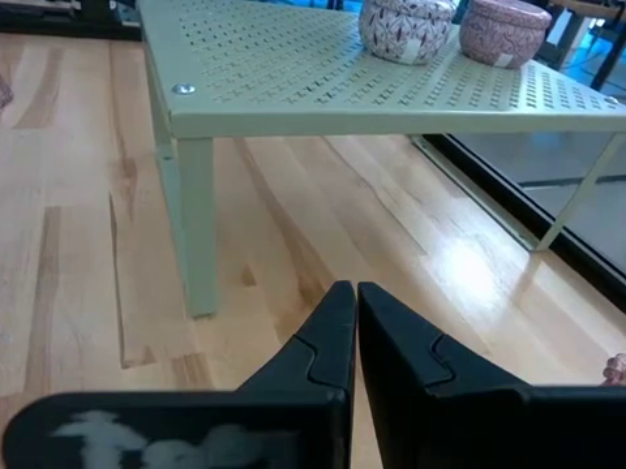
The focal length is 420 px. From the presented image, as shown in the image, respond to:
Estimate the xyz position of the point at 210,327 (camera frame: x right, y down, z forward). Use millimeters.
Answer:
(-61, 56, 257)

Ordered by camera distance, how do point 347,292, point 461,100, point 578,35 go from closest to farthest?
point 347,292, point 461,100, point 578,35

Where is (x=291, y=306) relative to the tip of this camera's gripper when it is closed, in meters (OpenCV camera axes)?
(-0.027, 0.030, 0.171)

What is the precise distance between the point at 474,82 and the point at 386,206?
14.5cm

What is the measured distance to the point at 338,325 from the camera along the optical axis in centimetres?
7.9

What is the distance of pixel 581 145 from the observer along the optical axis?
3.017 m

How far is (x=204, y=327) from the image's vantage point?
25.6 cm

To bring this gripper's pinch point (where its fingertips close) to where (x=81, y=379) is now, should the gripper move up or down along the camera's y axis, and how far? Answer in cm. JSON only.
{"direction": "down", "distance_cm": 5.7}

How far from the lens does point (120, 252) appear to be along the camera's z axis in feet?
0.964

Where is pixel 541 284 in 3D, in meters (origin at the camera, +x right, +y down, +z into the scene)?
(0.187, 0.041, 0.339)

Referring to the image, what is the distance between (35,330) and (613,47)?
4120mm

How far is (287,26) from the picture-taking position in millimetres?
313

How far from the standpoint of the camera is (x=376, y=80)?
24.6cm

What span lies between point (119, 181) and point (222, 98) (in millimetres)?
207

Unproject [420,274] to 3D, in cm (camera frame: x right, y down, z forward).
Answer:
(8.4, 3.1, 32.7)

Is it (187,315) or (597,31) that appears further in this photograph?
(597,31)

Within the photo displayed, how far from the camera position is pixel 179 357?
9.37 inches

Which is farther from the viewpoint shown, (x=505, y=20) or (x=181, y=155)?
(x=505, y=20)

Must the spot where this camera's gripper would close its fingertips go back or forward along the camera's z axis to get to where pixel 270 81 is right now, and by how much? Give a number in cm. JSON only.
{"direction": "forward", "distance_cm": 10.7}

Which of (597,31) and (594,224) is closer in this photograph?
(594,224)

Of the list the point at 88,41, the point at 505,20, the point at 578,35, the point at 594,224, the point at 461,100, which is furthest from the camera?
the point at 578,35

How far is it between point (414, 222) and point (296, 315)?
160 millimetres

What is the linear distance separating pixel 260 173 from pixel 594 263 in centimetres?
30.4

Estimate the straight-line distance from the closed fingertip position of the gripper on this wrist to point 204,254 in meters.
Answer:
0.142

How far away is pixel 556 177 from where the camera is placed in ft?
8.288

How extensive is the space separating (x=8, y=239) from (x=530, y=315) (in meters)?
0.371

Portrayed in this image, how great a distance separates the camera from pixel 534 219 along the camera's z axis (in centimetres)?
39.4
